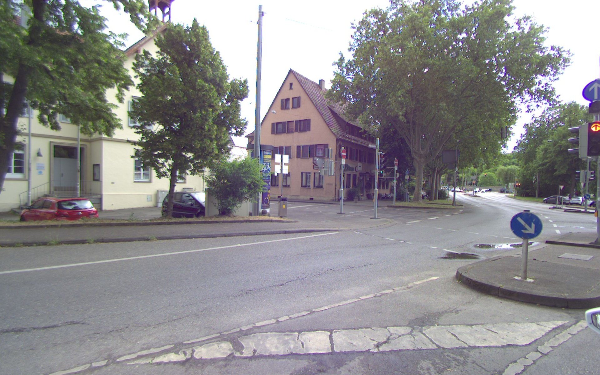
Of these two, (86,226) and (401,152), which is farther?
(401,152)

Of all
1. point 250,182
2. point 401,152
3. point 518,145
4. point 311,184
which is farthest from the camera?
point 518,145

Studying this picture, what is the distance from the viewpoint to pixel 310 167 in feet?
111

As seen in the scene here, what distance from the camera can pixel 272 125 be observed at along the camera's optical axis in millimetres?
36816

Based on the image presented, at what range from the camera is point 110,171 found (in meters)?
20.7

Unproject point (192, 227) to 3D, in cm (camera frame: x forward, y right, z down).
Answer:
(930, -331, 110)

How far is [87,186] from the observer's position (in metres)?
21.9

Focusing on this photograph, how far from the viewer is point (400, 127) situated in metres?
34.8

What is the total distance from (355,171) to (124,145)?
24.4 metres

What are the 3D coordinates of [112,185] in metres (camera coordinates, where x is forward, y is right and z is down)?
(20.86, -12.84, -0.29)

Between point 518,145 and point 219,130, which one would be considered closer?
point 219,130

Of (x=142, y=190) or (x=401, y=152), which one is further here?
(x=401, y=152)

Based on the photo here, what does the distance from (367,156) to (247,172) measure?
30.3m

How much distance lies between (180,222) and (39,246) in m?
3.90

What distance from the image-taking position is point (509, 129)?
35.2m

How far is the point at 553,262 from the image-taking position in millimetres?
5884

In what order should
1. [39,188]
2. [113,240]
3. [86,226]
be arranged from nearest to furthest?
[113,240] → [86,226] → [39,188]

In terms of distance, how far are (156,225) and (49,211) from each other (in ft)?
19.4

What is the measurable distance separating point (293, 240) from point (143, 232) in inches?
159

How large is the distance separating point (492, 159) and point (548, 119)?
3436 centimetres

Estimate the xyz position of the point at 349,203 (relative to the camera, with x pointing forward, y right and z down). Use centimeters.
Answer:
(2714, 418, 117)

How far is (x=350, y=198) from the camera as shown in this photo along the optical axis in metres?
33.9

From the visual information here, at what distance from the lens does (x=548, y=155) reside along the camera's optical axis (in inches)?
2294
